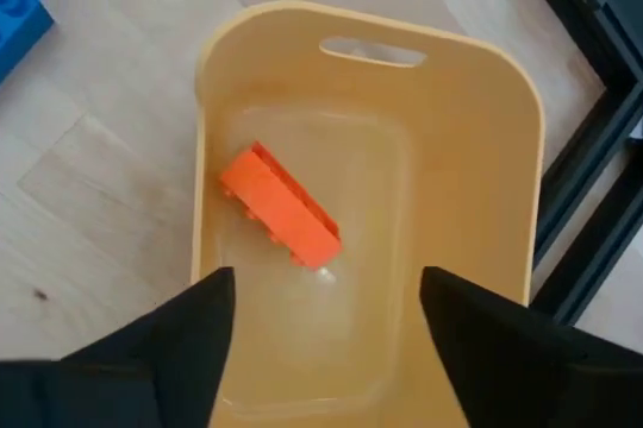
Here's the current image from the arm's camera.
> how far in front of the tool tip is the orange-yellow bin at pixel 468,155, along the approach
approximately 8.8 centimetres
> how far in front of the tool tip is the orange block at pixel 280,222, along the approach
approximately 6.3 centimetres
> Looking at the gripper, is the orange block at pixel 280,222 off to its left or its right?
left
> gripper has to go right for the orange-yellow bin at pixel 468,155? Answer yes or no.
yes
